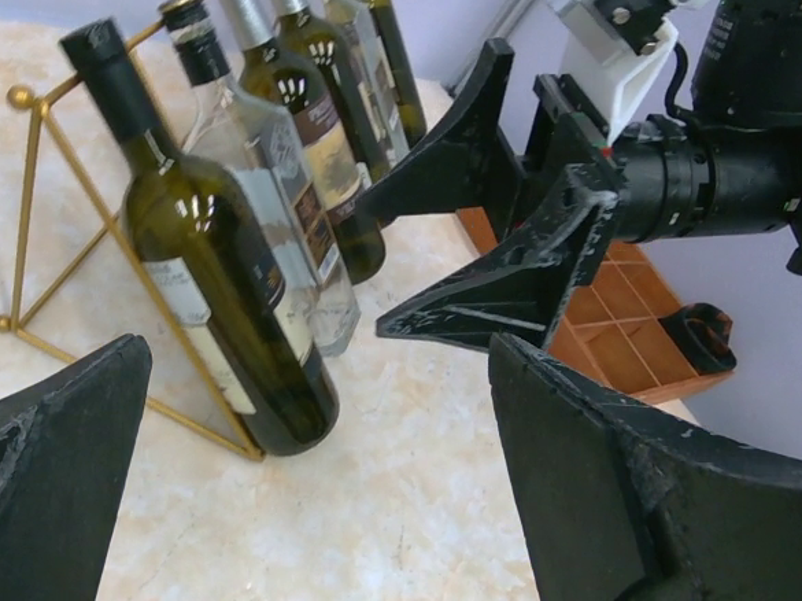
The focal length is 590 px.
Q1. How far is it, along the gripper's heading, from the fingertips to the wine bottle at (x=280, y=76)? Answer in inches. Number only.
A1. 13.0

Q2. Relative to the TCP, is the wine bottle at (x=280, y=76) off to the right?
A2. nope

